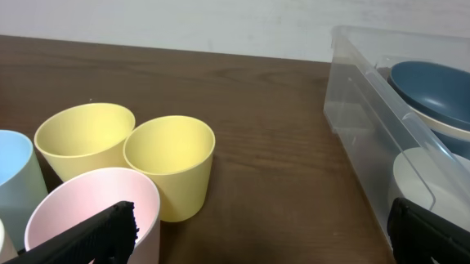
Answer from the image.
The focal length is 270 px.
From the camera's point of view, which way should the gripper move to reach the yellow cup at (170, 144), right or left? Left
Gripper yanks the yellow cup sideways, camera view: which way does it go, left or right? Right
